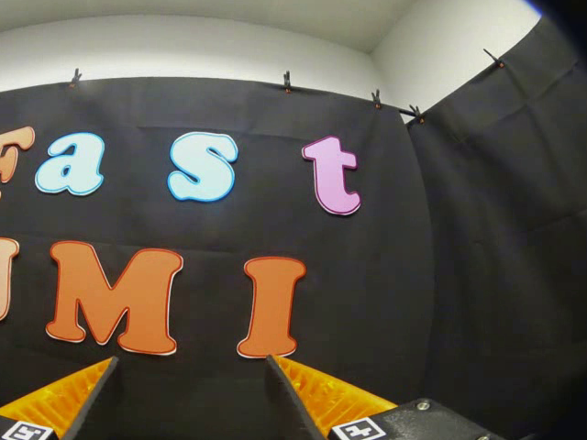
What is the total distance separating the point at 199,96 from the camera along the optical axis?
0.863 m

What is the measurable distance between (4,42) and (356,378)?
8.755ft

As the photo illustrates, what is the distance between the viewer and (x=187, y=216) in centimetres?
71.9

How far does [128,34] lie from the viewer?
1240 millimetres

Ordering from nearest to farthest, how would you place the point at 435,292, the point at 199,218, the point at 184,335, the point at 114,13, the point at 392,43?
the point at 184,335, the point at 199,218, the point at 435,292, the point at 114,13, the point at 392,43

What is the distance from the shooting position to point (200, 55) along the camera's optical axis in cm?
144.6

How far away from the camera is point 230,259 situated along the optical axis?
2.367 ft

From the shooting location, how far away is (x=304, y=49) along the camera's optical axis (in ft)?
5.958

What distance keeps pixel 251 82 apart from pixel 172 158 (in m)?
0.454

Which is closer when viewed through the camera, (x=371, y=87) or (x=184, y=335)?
(x=184, y=335)

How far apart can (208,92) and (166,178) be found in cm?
39.9

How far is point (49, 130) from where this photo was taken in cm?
67.5

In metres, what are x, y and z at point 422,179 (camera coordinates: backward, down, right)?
(-1.007, -0.165, 0.489)

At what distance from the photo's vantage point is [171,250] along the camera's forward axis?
2.226 feet

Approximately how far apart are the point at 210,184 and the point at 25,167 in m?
0.613

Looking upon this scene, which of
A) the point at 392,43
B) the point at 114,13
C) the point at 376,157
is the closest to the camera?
the point at 376,157

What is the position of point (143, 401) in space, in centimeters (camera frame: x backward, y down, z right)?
(-54.8, 54.0, -33.7)

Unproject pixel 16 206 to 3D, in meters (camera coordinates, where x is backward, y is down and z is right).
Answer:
(-0.574, -0.057, -0.788)

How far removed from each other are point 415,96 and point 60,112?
225.5 centimetres

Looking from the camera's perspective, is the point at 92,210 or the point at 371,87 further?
the point at 371,87

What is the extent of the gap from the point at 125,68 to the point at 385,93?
1819 mm

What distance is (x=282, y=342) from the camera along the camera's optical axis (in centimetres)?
70.5
